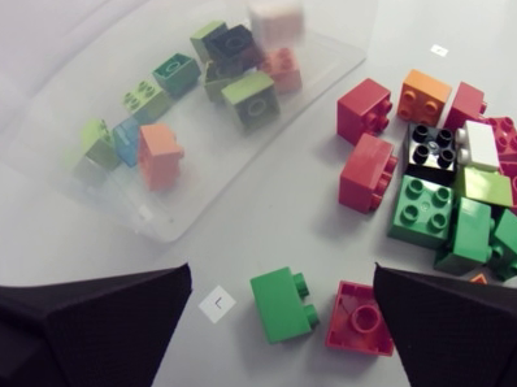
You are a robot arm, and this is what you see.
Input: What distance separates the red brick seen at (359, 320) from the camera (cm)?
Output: 12.7 cm
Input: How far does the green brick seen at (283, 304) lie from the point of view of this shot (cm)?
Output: 12.3 cm
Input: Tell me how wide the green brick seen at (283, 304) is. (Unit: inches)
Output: 0.8 in
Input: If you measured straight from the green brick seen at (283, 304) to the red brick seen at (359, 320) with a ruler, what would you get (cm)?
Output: 3.8 cm
